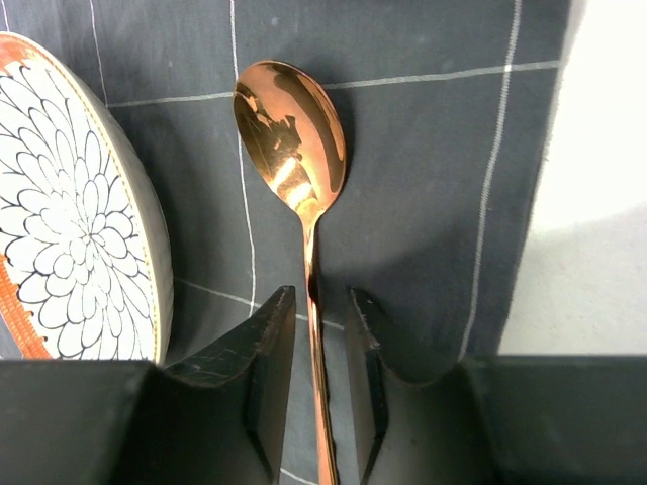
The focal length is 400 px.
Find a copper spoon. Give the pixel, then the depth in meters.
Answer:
(293, 141), 0.126 meters

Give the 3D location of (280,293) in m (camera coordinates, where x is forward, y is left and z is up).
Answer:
(0.136, 0.013, -0.018)

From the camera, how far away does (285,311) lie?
11.9 centimetres

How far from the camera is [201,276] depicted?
0.192 meters

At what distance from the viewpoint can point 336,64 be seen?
0.415ft

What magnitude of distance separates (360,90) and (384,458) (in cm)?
10.1

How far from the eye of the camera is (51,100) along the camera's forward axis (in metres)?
0.207

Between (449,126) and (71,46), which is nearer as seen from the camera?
(449,126)

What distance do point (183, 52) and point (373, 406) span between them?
0.155 meters

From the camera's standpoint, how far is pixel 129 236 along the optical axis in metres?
0.210

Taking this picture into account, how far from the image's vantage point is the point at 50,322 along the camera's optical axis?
0.267m

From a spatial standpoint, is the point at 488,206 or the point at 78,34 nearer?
the point at 488,206

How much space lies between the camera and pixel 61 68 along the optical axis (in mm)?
154

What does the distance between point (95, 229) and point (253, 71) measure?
160 mm

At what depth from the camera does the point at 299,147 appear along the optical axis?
0.126 meters

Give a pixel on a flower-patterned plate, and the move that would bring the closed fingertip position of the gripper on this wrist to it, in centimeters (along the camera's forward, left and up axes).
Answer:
(61,212), offset (9.8, 16.2, 3.8)

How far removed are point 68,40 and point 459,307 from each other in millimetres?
231

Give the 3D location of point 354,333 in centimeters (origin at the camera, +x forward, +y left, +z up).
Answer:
(12.2, -1.1, -2.8)

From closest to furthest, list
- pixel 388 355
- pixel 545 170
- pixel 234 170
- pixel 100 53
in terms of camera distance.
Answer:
1. pixel 388 355
2. pixel 545 170
3. pixel 234 170
4. pixel 100 53
